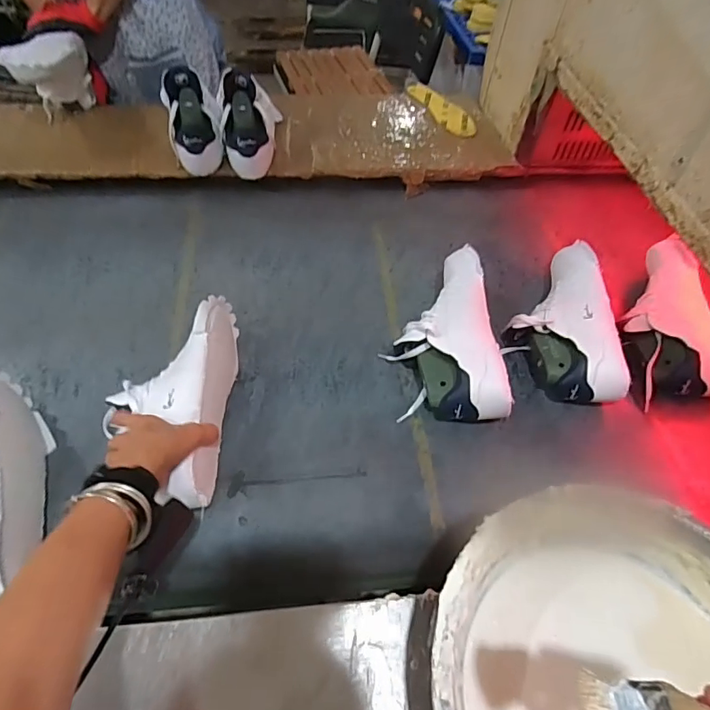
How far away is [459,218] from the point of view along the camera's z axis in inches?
36.21

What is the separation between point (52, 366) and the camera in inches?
26.34

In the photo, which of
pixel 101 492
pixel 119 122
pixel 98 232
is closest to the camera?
pixel 101 492

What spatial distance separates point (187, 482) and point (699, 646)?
504 millimetres

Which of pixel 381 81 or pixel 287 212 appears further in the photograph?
pixel 381 81

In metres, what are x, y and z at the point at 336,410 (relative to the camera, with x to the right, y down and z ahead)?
(-0.025, 0.073, 0.638)

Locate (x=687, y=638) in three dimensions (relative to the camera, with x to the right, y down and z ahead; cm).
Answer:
(29.9, 25.5, 43.5)

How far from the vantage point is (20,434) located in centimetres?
56.6

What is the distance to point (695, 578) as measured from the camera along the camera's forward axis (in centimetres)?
46.2

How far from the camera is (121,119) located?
3.231 feet

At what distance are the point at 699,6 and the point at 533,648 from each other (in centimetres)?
72.3

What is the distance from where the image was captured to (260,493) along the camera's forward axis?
56.9cm

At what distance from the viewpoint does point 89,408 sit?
636 mm

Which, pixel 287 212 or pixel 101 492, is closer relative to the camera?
pixel 101 492

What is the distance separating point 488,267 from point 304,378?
39.4 centimetres

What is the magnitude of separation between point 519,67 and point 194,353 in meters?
0.813

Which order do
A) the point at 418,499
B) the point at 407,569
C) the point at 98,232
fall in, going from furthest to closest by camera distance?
1. the point at 98,232
2. the point at 418,499
3. the point at 407,569

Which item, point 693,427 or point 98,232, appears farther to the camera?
point 98,232

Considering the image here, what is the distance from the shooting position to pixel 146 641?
43.4 centimetres

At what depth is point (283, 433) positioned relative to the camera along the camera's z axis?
618mm

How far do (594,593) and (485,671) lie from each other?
0.412ft

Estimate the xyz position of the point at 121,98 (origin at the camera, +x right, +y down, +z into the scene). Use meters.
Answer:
(-0.541, -0.595, 1.122)

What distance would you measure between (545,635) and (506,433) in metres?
0.245
